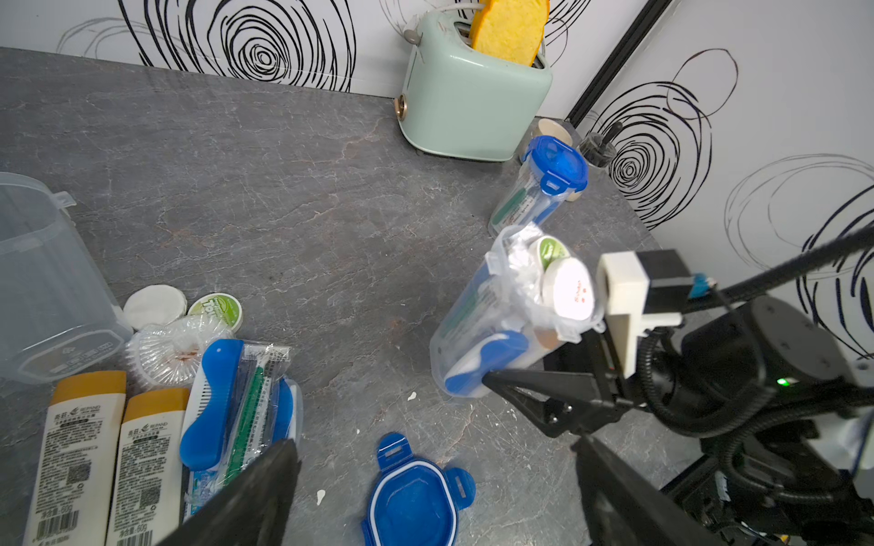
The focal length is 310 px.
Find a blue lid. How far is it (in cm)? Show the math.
Pixel: (560, 165)
Edges: (542, 135), (570, 188)
Size in the image = sqrt((570 - 542)^2 + (188 - 135)^2) = 60 px
Real size: about 8.2 cm
Distance from the camera = focal length * real size / size in the image = 310 * 8.2 / 60 = 42.4 cm
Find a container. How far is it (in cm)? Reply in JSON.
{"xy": [80, 319], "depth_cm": 22.6}
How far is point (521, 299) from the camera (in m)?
0.186
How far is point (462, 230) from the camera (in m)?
0.485
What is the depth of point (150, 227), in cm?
33.0
